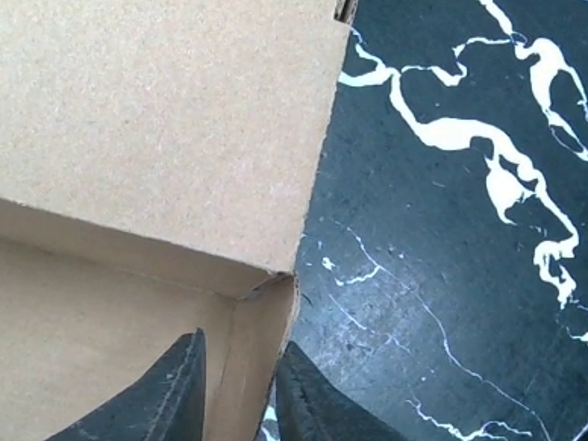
the point at (111, 185) range from camera = 12.5 cm
nearer of the point at (0, 35) and the point at (28, 334) = The point at (0, 35)
depth at the point at (165, 9) = 13.5 cm
depth to the point at (212, 147) = 13.1 cm
lens-to-point at (106, 73) distance = 12.9 cm
the point at (97, 203) depth = 12.3 cm
